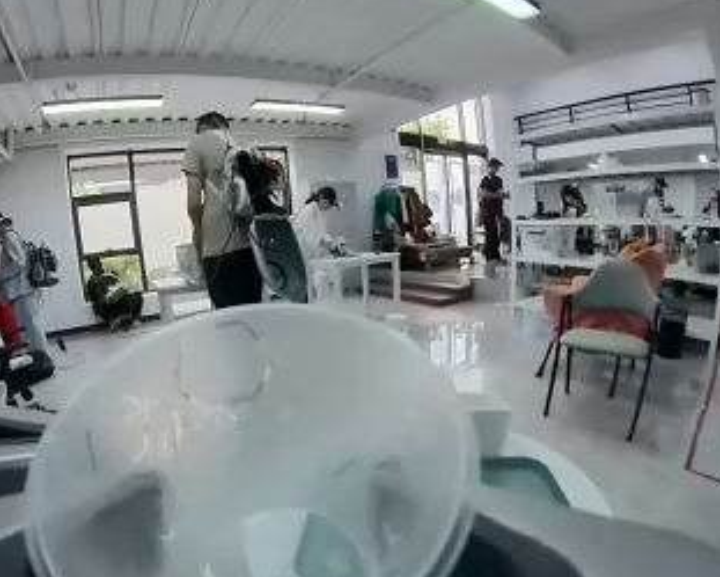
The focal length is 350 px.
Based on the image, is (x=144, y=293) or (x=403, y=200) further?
(x=403, y=200)

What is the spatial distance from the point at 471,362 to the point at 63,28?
4.142 metres

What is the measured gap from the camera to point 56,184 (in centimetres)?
353.8

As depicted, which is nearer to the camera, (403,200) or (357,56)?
(357,56)

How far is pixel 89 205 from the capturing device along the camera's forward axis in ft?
12.870

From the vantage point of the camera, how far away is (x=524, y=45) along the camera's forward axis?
3.295 m

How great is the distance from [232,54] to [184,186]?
246.9cm

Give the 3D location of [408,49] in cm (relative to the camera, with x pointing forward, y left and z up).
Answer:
(338.7, -62.1, 249.8)

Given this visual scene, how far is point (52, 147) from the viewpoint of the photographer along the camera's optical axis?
11.242 ft

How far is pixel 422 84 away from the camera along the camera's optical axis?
4.376 meters

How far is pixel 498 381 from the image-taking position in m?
2.349

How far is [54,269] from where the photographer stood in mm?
2334

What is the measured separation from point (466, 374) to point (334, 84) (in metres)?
3.333

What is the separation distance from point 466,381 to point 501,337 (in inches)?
40.73

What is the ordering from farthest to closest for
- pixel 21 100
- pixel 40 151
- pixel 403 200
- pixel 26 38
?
pixel 403 200
pixel 40 151
pixel 21 100
pixel 26 38

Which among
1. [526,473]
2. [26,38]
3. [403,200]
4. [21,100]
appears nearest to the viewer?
[526,473]

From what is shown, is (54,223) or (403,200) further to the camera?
(403,200)

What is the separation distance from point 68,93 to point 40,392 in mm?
3196

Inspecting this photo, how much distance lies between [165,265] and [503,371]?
4633 millimetres

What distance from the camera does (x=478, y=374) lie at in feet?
8.091

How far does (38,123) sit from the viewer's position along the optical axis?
299.8cm

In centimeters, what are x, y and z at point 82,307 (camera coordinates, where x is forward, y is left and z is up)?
(389.6, 388.5, -24.8)

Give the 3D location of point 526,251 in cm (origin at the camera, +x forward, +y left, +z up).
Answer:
(357.6, -171.1, 37.5)
